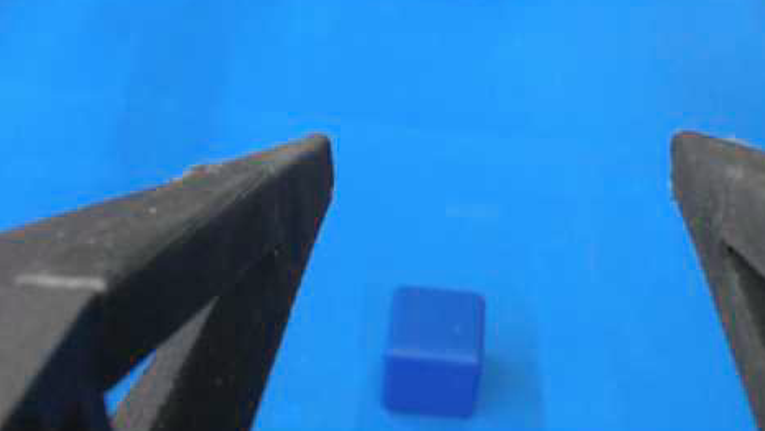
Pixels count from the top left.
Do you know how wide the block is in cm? The block is approximately 4 centimetres in width.
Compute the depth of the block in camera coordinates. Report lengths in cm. The block appears at a camera distance of 43 centimetres.
